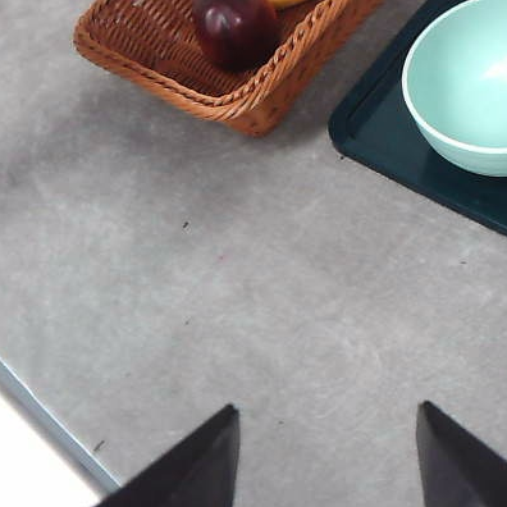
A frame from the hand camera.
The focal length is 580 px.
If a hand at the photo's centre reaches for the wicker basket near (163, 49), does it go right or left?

left

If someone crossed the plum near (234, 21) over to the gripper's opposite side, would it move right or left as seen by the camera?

right

